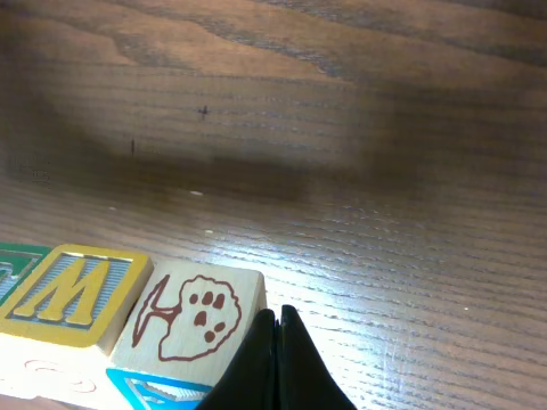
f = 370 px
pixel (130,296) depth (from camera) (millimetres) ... 99
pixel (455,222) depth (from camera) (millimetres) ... 137
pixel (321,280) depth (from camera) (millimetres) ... 151
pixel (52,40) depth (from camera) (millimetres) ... 171
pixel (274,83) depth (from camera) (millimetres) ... 148
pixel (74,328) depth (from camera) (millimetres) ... 91
